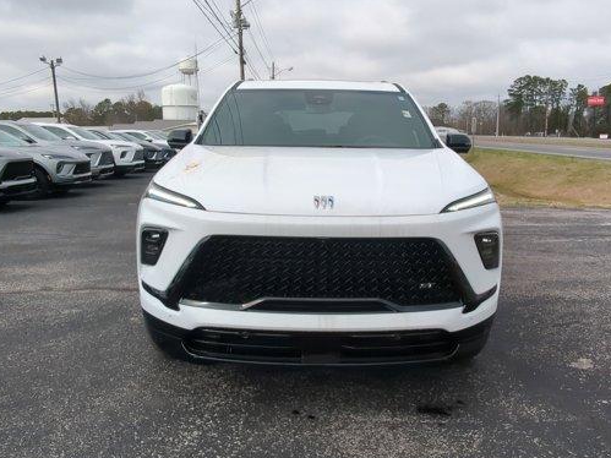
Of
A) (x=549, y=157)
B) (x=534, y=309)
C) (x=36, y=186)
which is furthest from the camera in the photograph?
(x=549, y=157)

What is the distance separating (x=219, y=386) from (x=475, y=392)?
1422 millimetres

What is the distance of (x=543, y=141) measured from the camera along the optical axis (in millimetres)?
55122

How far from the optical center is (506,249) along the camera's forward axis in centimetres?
661

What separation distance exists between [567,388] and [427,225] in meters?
1.41

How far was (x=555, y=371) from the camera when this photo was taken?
3173 millimetres

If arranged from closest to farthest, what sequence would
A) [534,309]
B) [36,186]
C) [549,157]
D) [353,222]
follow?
[353,222] < [534,309] < [36,186] < [549,157]

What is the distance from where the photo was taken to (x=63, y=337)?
372 cm

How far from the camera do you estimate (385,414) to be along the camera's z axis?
2714mm

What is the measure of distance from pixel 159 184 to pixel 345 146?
4.54 ft

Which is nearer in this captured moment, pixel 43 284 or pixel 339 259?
pixel 339 259

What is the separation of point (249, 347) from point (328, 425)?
595mm

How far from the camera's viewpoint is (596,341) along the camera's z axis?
366 cm

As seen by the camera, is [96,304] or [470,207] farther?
[96,304]

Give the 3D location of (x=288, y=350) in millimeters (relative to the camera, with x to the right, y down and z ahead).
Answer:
(-77, 549, 2412)

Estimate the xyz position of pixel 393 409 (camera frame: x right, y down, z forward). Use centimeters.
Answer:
(46, 94, 276)

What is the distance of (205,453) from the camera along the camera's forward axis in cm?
239

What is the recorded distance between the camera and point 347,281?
7.92 feet

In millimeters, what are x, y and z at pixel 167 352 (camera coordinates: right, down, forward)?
(-677, 604, 2645)

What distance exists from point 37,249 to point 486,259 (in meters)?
5.77

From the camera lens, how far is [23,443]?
2471mm

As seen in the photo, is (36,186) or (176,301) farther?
(36,186)

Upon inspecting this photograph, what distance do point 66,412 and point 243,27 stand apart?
28.3m
